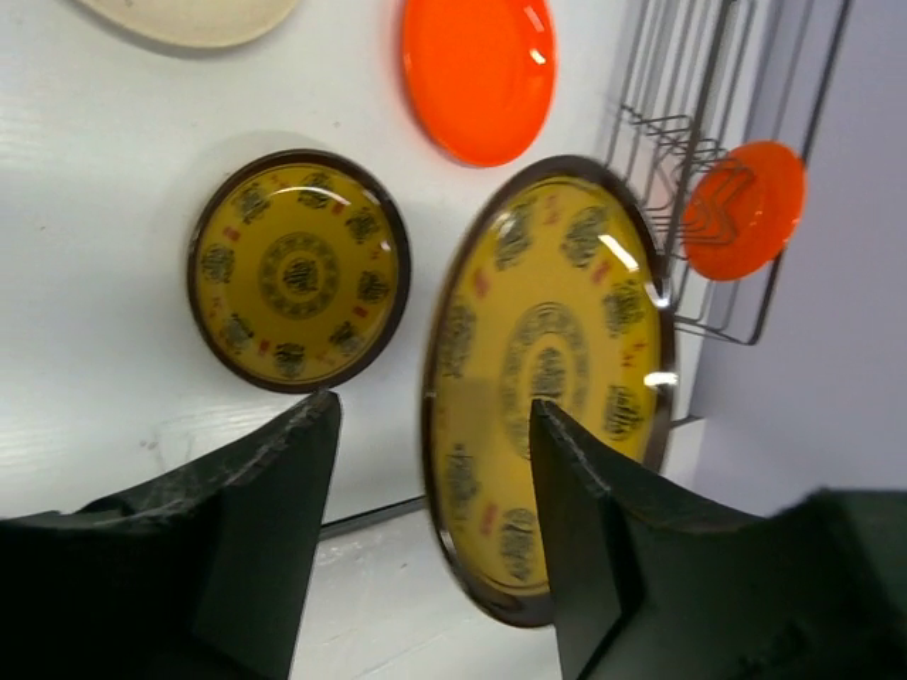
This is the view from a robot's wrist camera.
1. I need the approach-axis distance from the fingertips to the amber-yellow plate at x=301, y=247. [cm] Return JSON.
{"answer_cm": 18.3}
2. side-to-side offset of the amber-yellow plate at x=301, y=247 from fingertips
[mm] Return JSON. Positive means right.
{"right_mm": -90}
